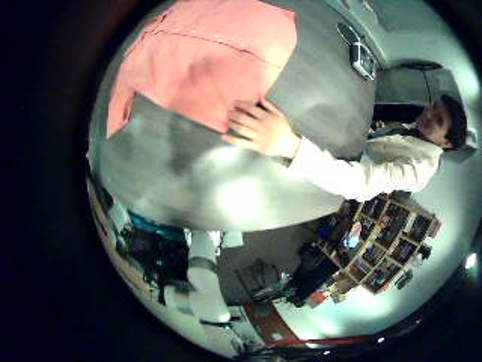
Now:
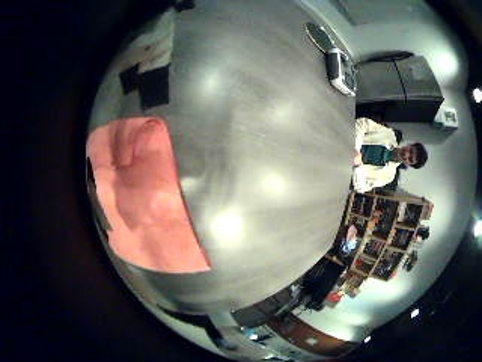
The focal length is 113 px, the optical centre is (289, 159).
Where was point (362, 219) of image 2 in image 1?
[369, 221]
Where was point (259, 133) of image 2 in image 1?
[300, 73]
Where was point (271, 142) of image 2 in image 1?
[305, 80]
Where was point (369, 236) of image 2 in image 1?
[372, 241]
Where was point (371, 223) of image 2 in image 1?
[377, 228]
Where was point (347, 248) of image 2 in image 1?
[347, 243]
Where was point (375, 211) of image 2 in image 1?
[384, 216]
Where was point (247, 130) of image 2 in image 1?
[294, 69]
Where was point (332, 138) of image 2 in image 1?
[348, 101]
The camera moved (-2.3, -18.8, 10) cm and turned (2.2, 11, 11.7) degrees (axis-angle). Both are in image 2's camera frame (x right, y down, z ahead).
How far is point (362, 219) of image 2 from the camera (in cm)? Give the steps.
In image 1: (369, 221)
Lens distortion: too large to triangulate
Depth ≈ 151.7 cm
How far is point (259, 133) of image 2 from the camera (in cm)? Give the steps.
In image 1: (300, 73)
Lens distortion: too large to triangulate
Depth ≈ 18.0 cm
